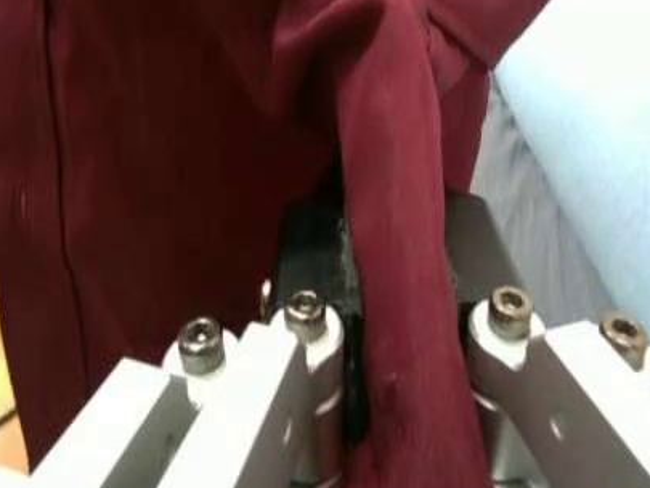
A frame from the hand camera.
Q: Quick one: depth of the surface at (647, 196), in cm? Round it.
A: 65 centimeters.
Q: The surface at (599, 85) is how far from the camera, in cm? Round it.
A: 72 centimeters.
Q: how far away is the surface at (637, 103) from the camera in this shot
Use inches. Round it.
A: 26 inches.
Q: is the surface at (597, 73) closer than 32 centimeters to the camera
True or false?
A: False.
